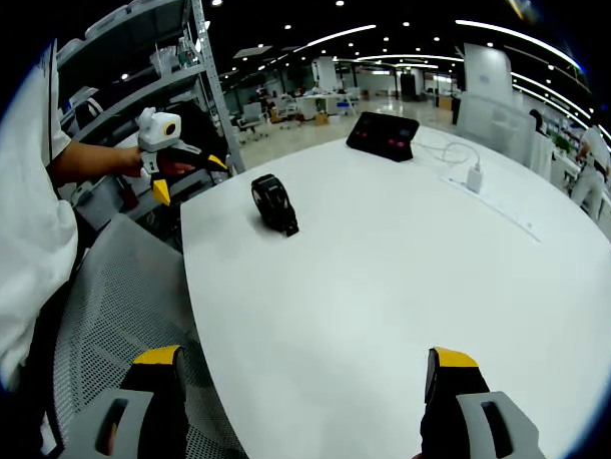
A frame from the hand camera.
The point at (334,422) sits 13 cm from the camera.
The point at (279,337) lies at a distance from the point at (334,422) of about 11 cm.
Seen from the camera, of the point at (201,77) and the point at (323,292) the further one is the point at (201,77).
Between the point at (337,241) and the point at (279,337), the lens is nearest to the point at (279,337).
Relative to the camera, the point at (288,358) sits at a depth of 19 cm.
